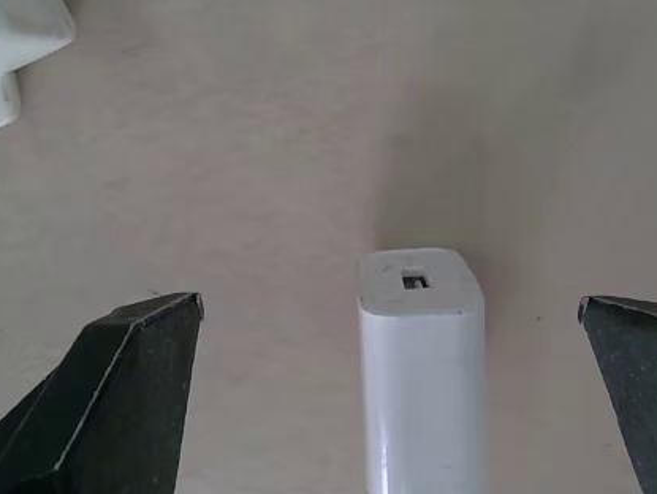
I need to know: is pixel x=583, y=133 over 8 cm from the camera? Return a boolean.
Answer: True
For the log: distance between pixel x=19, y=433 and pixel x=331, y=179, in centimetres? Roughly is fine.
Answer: 9 cm
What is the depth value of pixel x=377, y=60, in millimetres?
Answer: 131 mm
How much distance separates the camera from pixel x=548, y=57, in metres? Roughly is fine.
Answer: 0.13 m
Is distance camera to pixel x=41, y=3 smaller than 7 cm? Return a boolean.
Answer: False
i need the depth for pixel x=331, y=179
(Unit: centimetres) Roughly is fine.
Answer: 14 cm
